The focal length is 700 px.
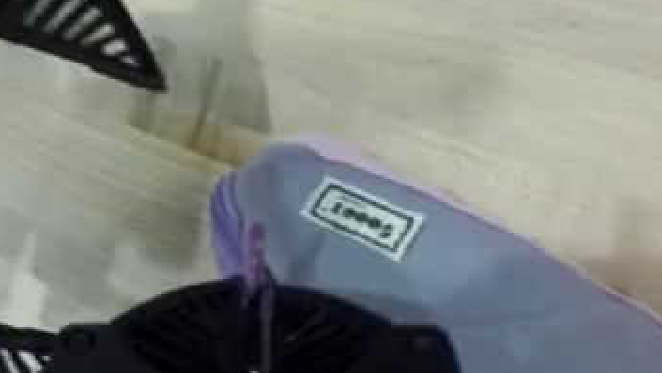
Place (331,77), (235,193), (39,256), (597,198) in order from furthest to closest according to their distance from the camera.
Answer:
(39,256)
(331,77)
(597,198)
(235,193)

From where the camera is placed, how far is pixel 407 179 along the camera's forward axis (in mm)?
302

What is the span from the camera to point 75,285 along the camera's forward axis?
34.2 centimetres

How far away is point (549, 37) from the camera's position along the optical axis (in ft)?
0.97

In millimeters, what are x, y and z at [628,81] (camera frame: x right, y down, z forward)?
(111, -39, 285)

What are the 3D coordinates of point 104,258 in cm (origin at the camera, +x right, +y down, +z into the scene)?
(-11.3, 3.6, 33.9)

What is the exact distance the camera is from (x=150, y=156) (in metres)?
0.34

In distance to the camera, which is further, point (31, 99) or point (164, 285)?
point (31, 99)

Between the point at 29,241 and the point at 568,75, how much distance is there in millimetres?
268

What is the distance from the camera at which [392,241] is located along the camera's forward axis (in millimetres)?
239

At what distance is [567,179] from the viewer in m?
0.28

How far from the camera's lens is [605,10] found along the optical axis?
291 millimetres

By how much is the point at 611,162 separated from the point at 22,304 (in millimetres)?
284

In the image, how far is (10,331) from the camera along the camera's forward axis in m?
0.22

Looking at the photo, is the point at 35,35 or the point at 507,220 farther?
the point at 507,220

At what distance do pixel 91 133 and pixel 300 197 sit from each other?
0.15 m

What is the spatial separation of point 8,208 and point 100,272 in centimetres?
7.0

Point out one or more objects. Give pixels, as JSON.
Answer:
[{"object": "bag", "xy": [545, 310]}]
